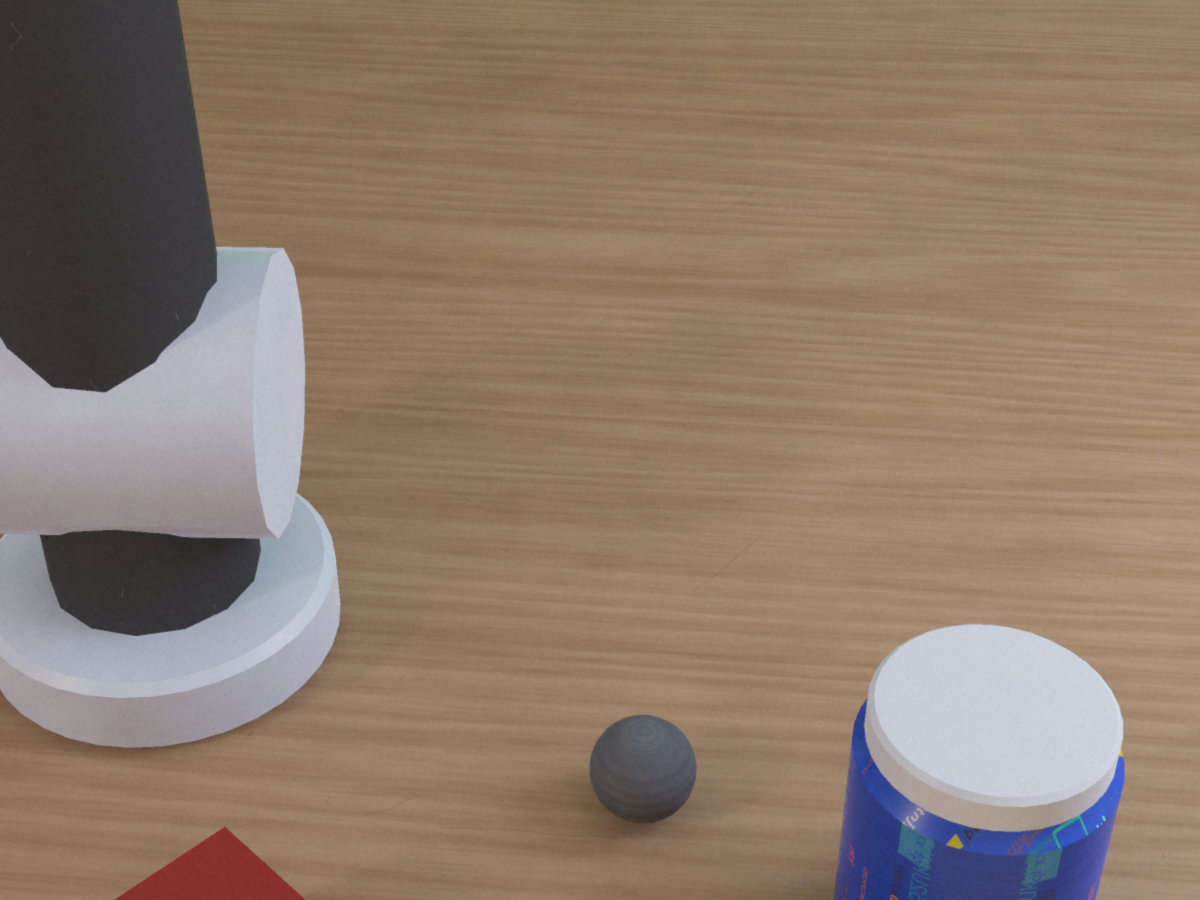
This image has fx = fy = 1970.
- the depth at the ball near (642, 768)?
- Along the camera's viewing axis, the ball near (642, 768) is 71.2 centimeters out.
- What is the direct line distance between the ball near (642, 768) and point (7, 293)?
- The real-world distance between the ball near (642, 768) and point (7, 293) is approximately 27.7 centimeters.
- the jar near (981, 772) or point (308, 390) nearer to camera
- Comparing the jar near (981, 772) and point (308, 390), the smaller distance from the camera belongs to the jar near (981, 772).
- Estimate how far from the lens point (258, 237) is.
- Point (258, 237) appears at a camera distance of 106.1 centimeters.
